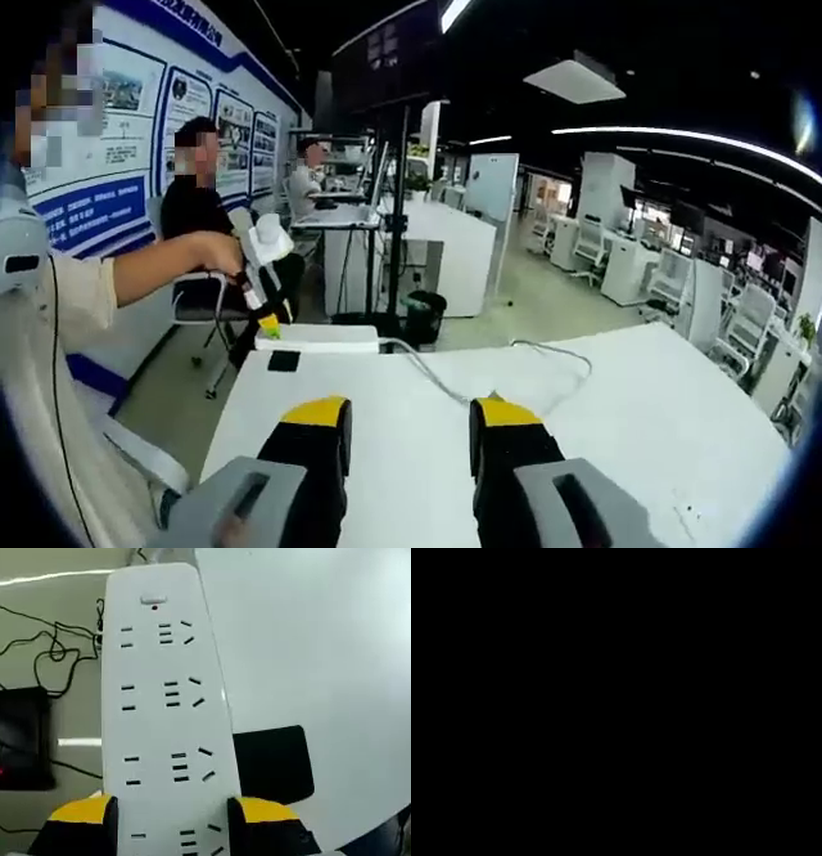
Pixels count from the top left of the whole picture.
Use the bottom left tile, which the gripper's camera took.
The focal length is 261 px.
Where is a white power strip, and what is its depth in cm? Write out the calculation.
Pixel: (163, 716)
Endpoints: (102, 738), (230, 723)
Span in pixels = √((230 − 102)² + (738 − 723)²) = 129 px
Real span ≈ 7.1 cm
Distance = focal length × real span / span in pixels = 261 × 7.1 / 129 = 14.4 cm
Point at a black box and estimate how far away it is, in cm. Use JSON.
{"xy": [3, 742], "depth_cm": 74.3}
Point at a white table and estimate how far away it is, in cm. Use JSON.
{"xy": [350, 630], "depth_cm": 21.6}
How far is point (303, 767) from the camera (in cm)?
14.6
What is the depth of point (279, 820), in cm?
8.2
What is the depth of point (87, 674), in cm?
97.5
